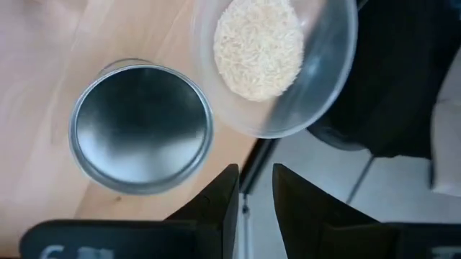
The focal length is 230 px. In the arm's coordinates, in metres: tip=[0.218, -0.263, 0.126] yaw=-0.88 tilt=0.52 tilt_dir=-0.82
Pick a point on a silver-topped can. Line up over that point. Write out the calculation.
Silver-topped can: at (140, 129)
Spot straight below the gripper: (175, 115)
Gap right in the image ≈ -0.043 m
Gap up in the image ≈ 0.019 m (measured in the arm's xy plane; from this camera angle, the point appears below the landing spot)
Image right, in the arm's axes = (cos(yaw), sin(yaw)) = (cos(-0.88), sin(-0.88)) = (0.637, -0.771)
Image up, in the arm's axes = (-sin(yaw), cos(yaw)) = (0.771, 0.637)
Move = gap right × image right + gap up × image up = -0.043 × (0.637, -0.771) + 0.019 × (0.771, 0.637) = (-0.013, 0.045) m
New position = tip + move = (0.218, -0.263) + (-0.013, 0.045) = (0.205, -0.218) m
Distance to move = √((-0.013)² + 0.045²) = 0.047 m
Lined up to begin with (within 0.02 m)? 0.047 ≥ 0.02, so no
